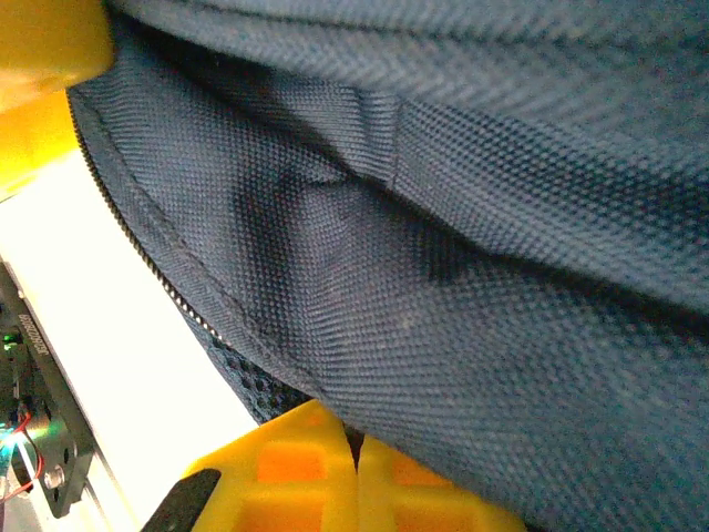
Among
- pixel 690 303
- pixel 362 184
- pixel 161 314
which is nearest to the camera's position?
pixel 690 303

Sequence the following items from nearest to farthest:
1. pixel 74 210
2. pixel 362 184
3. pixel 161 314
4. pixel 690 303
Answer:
1. pixel 690 303
2. pixel 362 184
3. pixel 161 314
4. pixel 74 210

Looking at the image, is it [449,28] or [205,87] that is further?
[205,87]

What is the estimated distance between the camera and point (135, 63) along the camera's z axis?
74 mm

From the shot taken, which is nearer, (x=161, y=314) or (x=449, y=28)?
(x=449, y=28)

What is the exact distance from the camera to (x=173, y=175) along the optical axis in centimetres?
7.5

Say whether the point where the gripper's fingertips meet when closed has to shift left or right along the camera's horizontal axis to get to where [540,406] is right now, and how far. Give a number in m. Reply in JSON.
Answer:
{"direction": "right", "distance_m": 0.020}

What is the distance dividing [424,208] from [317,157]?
0.067ft

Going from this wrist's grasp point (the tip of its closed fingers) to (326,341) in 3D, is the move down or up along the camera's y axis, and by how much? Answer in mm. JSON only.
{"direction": "up", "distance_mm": 22}

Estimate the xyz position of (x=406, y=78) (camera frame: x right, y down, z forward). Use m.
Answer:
(0.006, -0.022, 0.051)

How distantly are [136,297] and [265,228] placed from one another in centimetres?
16.3

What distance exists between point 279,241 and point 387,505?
0.043 metres

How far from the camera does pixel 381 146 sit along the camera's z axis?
0.216ft

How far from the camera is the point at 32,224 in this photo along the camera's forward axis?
0.300m

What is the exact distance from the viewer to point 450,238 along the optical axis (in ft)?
0.205

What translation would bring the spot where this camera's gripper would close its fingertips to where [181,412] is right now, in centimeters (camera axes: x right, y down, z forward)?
(-7.6, 3.0, 9.4)

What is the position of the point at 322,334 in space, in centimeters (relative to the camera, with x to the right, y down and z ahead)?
(-0.5, 1.1, 6.8)

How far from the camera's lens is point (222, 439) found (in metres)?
0.169

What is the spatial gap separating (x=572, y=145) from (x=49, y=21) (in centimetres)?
7.4

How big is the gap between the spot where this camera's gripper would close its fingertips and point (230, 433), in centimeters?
9.1

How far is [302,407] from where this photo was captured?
0.279 ft

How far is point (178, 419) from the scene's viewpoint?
0.189m

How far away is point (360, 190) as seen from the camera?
7.0 centimetres

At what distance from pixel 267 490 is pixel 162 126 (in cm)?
6.0

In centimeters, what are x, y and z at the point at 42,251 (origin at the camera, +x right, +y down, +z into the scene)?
(-20.8, -1.0, 29.0)

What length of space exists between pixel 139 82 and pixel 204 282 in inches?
1.43

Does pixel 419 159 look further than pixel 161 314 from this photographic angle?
No
